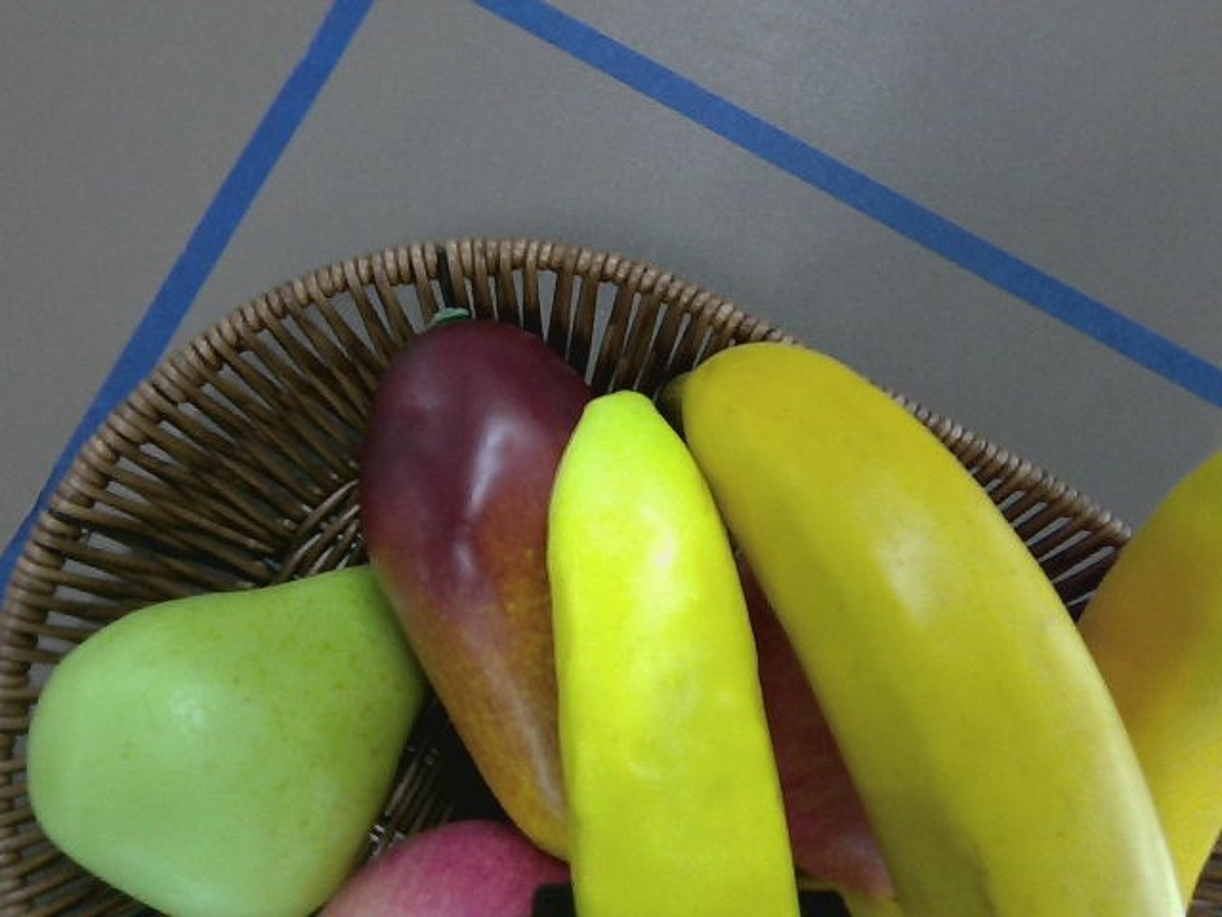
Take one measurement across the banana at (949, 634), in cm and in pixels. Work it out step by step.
Actual size ≈ 4.0 cm
Opposite edges: (819, 695), (1051, 587)
Size in the image = sqrt((1051 - 819)^2 + (695 - 587)^2) = 256 px
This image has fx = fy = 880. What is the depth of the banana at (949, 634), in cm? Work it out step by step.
Distance from the camera = focal length * actual size / size in the image = 880 * 4.0 / 256 = 13.8 cm
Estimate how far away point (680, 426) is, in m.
0.184
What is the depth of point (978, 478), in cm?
20.9
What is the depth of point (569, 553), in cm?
14.9
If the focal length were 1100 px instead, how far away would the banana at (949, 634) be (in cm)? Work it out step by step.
Distance from the camera = focal length * actual size / size in the image = 1100 * 4.0 / 256 = 17.2 cm
